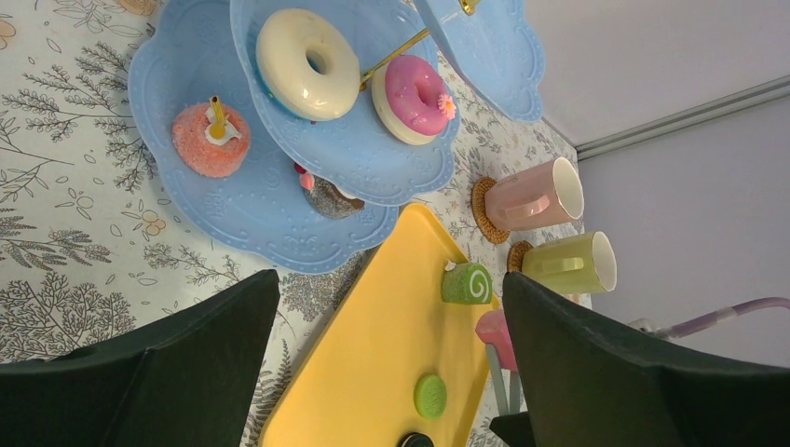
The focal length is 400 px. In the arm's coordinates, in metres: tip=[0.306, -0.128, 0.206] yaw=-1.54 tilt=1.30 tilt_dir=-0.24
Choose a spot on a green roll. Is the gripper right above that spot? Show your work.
Green roll: at (468, 286)
Where the gripper would land: (204, 316)
Error right in the picture ≈ 0.269 m
Error up in the picture ≈ 0.050 m
Picture right, in the arm's axes = (cos(yaw), sin(yaw)) = (cos(-1.54), sin(-1.54)) = (0.031, -1.000)
Picture up, in the arm's axes = (-sin(yaw), cos(yaw)) = (1.000, 0.031)
Move = error right · picture right + error up · picture up = 0.269 · (0.031, -1.000) + 0.050 · (1.000, 0.031) = (0.058, -0.267) m
Goal = tip + move = (0.306, -0.128) + (0.058, -0.267) = (0.364, -0.395) m
Distance to move = √(0.058² + (-0.267)²) = 0.273 m
Lined up (within 0.02 m)? 0.273 ≥ 0.02, so no
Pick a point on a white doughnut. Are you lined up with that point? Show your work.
White doughnut: at (300, 39)
Where the gripper would land: (204, 316)
Error right in the picture ≈ -0.016 m, after correcting for the viewing angle (in raw pixels, the point is right of the landing spot)
Error up in the picture ≈ 0.142 m
Picture right, in the arm's axes = (cos(yaw), sin(yaw)) = (cos(-1.54), sin(-1.54)) = (0.031, -1.000)
Picture up, in the arm's axes = (-sin(yaw), cos(yaw)) = (1.000, 0.031)
Move = error right · picture right + error up · picture up = -0.016 · (0.031, -1.000) + 0.142 · (1.000, 0.031) = (0.142, 0.020) m
Goal = tip + move = (0.306, -0.128) + (0.142, 0.020) = (0.448, -0.108) m
Distance to move = √(0.142² + 0.020²) = 0.143 m
Lined up (within 0.02 m)? 0.143 ≥ 0.02, so no
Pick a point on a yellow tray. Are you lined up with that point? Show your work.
Yellow tray: at (399, 335)
Where the gripper would land: (204, 316)
Error right in the picture ≈ 0.193 m
Error up in the picture ≈ -0.006 m
Picture right, in the arm's axes = (cos(yaw), sin(yaw)) = (cos(-1.54), sin(-1.54)) = (0.031, -1.000)
Picture up, in the arm's axes = (-sin(yaw), cos(yaw)) = (1.000, 0.031)
Move = error right · picture right + error up · picture up = 0.193 · (0.031, -1.000) + (-0.006) · (1.000, 0.031) = (0.000, -0.193) m
Goal = tip + move = (0.306, -0.128) + (0.000, -0.193) = (0.306, -0.321) m
Distance to move = √(0.000² + (-0.193)²) = 0.193 m
Lined up (within 0.02 m)? 0.193 ≥ 0.02, so no
